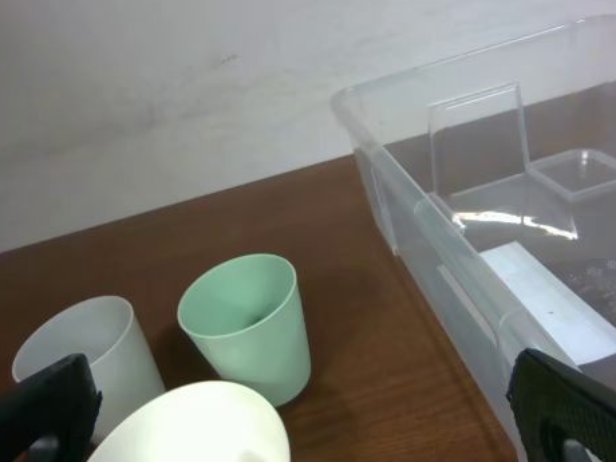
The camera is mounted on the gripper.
### Does the white cup at (94, 328) lie to the left of the claw here? Write 1 for yes and 0 for no.
1

### Looking at the picture, is the green cup at (240, 305) to the right or to the left of the fingertips?
Left

### would the gripper's fingertips end up beyond the white cup at (94, 328) after going 0.1 m forward? Write 1 for yes and 0 for no.
0

